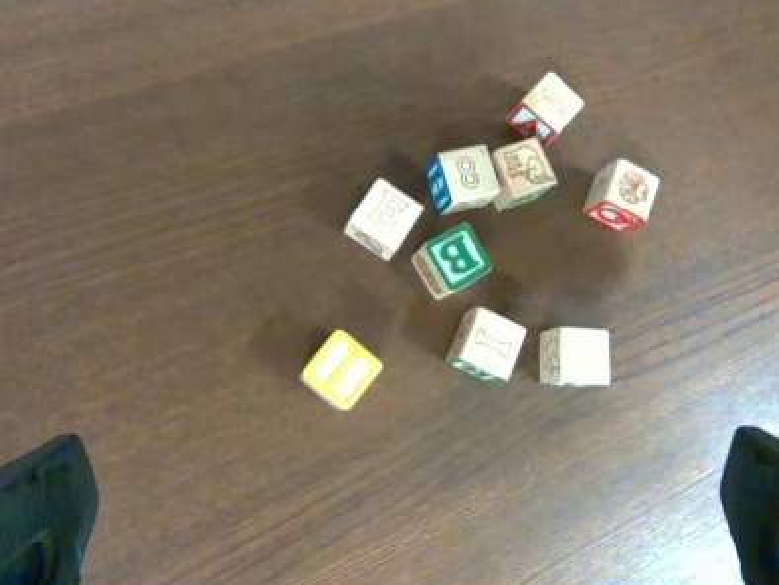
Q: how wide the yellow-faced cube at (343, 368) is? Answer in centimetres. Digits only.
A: 3.1
